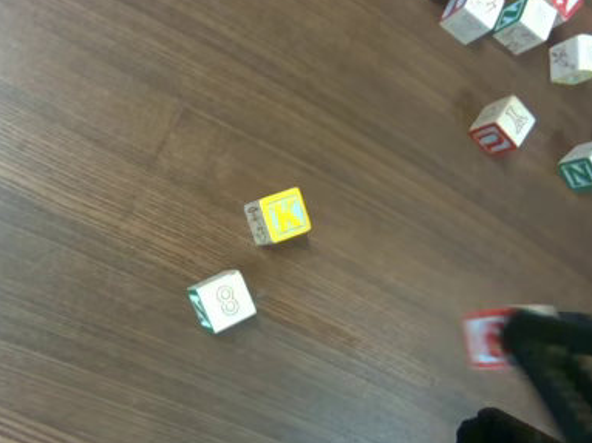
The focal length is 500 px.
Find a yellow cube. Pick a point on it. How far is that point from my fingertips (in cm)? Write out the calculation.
Where the fingertips would meet: at (227, 434), depth: about 9.5 cm
Yellow cube: at (278, 212), depth: about 32.1 cm
Forward = object depth - fingertip depth = 32.1 - 9.5 = 22.6 cm
Right of the fingertips: about 3.1 cm
Down from the fingertips: about -6.3 cm
Distance = sqrt(forward^2 + right^2 + down^2) = sqrt(22.6^2 + 3.1^2 + (-6.3)^2) = 23.7 cm
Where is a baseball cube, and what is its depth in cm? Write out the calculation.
Pixel: (501, 127)
Edges: (484, 108), (519, 143)
Size in pixels = sqrt((519 - 484)^2 + (143 - 108)^2) = 49 px
True size: about 3.9 cm
Distance from the camera = focal length * true size / size in pixels = 500 * 3.9 / 49 = 39.8 cm
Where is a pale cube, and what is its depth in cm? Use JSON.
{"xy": [473, 8], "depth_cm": 37.7}
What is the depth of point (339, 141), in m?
0.370
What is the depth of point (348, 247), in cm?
36.9
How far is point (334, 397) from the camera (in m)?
0.361
